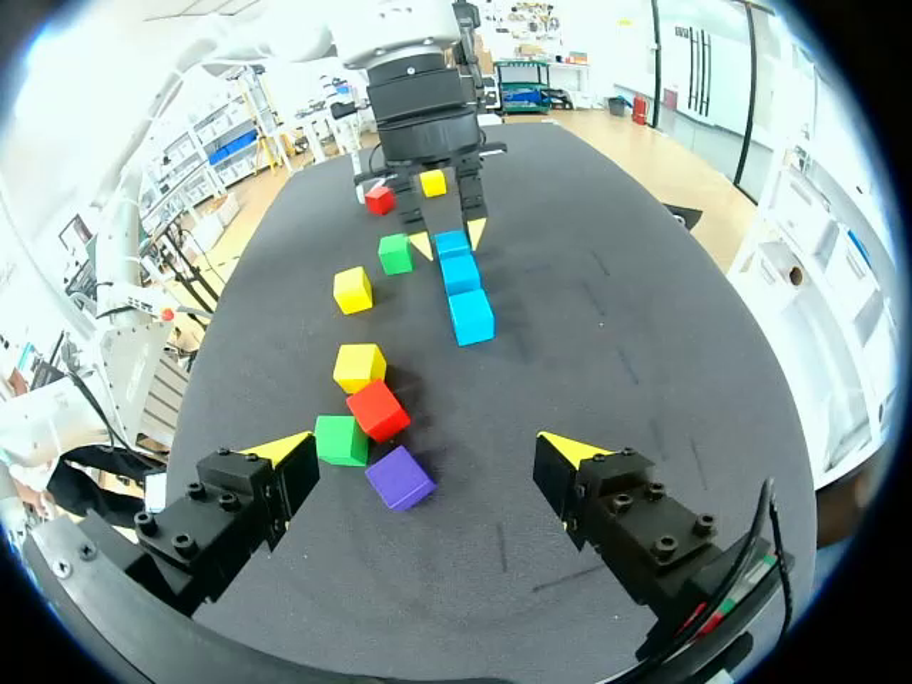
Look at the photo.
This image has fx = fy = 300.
### If the two were slid sideways, each keeping its distance from the camera, until they overlapped in the picture, which of the yellow cube at (352, 292) or the purple cube at (396, 478) would be on top?
the purple cube

### If a ripple spread out evenly in all directions from the camera, which object would it pass first, the green cube at (339, 438) or the yellow cube at (352, 292)?
the green cube

### Moving your eyes downward from the top of the picture, which do you hit first: the yellow cube at (352, 292) or the green cube at (339, 438)?
the yellow cube

